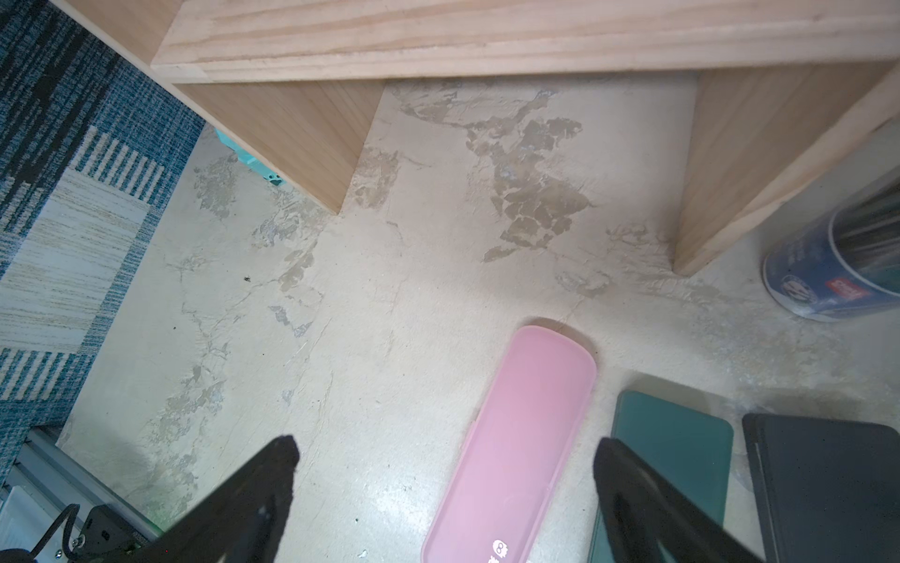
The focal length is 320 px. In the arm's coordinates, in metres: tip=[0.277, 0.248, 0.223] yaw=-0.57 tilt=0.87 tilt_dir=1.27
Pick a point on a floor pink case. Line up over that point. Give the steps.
Floor pink case: pixel (517, 446)
Where the gripper would land: (515, 428)
Error right in the picture ≈ 0.001 m
Error up in the picture ≈ -0.014 m
Picture right, in the arm's axes = (cos(yaw), sin(yaw)) = (cos(-0.57), sin(-0.57)) = (0.842, -0.540)
Picture up, in the arm's axes = (-sin(yaw), cos(yaw)) = (0.540, 0.842)
Move = error right · picture right + error up · picture up = 0.001 · (0.842, -0.540) + (-0.014) · (0.540, 0.842) = (-0.007, -0.012) m
Target = tip + move = (0.277, 0.248) + (-0.007, -0.012) = (0.270, 0.236) m
Length of the move = √((-0.007)² + (-0.012)²) = 0.014 m
Lined up before moving (within 0.02 m)? 0.014 < 0.02, so yes
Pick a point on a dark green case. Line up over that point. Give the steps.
Dark green case: pixel (682, 440)
Where the gripper would land: (515, 428)
Error right in the picture ≈ 0.122 m
Error up in the picture ≈ -0.005 m
Picture right, in the arm's axes = (cos(yaw), sin(yaw)) = (cos(-0.57), sin(-0.57)) = (0.842, -0.540)
Picture up, in the arm's axes = (-sin(yaw), cos(yaw)) = (0.540, 0.842)
Move = error right · picture right + error up · picture up = 0.122 · (0.842, -0.540) + (-0.005) · (0.540, 0.842) = (0.100, -0.070) m
Target = tip + move = (0.277, 0.248) + (0.100, -0.070) = (0.377, 0.178) m
Length of the move = √(0.100² + (-0.070)²) = 0.122 m
Lined up before moving (within 0.02 m)? 0.122 ≥ 0.02, so no
